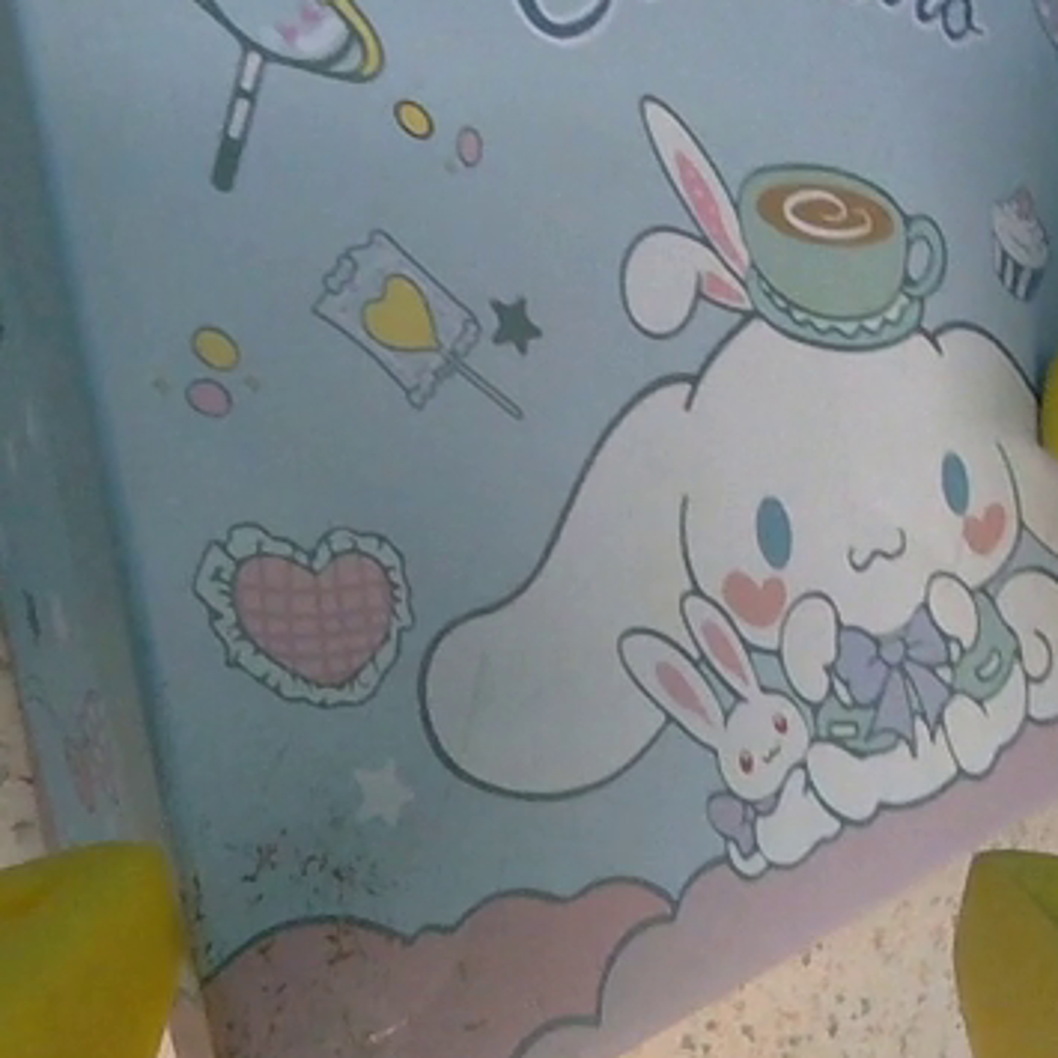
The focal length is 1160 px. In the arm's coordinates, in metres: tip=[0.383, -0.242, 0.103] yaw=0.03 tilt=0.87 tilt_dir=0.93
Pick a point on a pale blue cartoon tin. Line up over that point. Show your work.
Pale blue cartoon tin: at (526, 245)
Where the gripper would land: (466, 881)
Error right in the image ≈ 0.004 m
Error up in the image ≈ 0.061 m
Image right, in the arm's axes = (cos(yaw), sin(yaw)) = (cos(0.03), sin(0.03)) = (1.000, 0.030)
Image up, in the arm's axes = (-sin(yaw), cos(yaw)) = (-0.030, 1.000)
Move = error right × image right + error up × image up = 0.004 × (1.000, 0.030) + 0.061 × (-0.030, 1.000) = (0.002, 0.061) m
New position = tip + move = (0.383, -0.242) + (0.002, 0.061) = (0.385, -0.181) m
Distance to move = √(0.002² + 0.061²) = 0.061 m
Lined up already (within 0.02 m)? 0.061 ≥ 0.02, so no
